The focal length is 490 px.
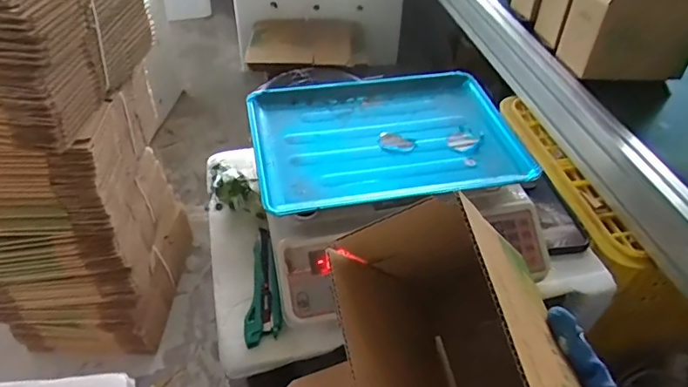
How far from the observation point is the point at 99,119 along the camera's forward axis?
0.59 metres

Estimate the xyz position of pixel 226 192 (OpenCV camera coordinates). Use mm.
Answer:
(-159, -2, 662)

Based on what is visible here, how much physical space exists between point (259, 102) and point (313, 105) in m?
0.08

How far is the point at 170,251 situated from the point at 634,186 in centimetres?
81.7

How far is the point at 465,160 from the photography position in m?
0.65

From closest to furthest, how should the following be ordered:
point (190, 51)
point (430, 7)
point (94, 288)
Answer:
point (94, 288) < point (430, 7) < point (190, 51)

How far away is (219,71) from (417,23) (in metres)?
0.68

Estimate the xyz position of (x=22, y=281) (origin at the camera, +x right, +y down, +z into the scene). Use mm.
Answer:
(-454, 125, 689)

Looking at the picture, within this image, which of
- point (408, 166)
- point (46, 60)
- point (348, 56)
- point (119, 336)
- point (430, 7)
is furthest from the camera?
point (430, 7)

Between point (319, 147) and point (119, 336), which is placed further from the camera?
point (119, 336)

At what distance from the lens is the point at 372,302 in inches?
14.46

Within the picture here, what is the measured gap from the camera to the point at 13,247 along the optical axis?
0.65 m

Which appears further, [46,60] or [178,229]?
[178,229]

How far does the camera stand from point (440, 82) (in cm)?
75.4

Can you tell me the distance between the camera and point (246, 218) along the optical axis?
65.7 cm

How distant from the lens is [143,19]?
685 millimetres

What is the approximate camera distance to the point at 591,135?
833mm

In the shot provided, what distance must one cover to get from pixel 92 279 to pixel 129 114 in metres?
0.24

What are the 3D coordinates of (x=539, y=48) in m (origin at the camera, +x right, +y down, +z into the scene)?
(0.402, -0.298, 1.005)

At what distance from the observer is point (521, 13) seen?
1074mm

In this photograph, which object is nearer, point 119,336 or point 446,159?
point 446,159

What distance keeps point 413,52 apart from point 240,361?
1.38 metres

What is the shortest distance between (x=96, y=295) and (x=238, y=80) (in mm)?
989
